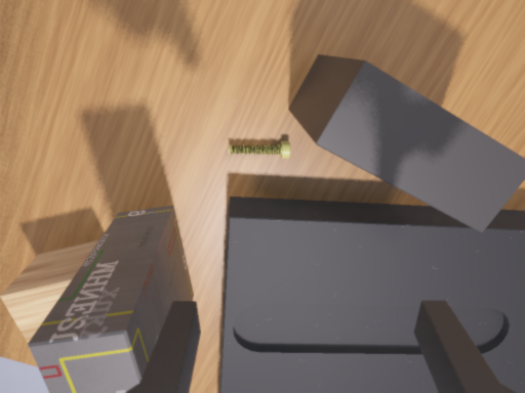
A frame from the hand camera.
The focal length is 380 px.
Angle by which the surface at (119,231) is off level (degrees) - 90°
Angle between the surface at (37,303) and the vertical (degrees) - 90°
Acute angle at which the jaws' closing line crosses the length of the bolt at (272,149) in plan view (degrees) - 2°
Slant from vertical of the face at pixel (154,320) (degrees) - 0°
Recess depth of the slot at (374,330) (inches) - 0.2 in
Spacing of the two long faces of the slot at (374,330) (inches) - 1.4 in
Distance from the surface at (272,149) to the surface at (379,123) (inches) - 3.3 in
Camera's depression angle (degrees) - 68°
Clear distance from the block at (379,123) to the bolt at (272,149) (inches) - 0.6 in
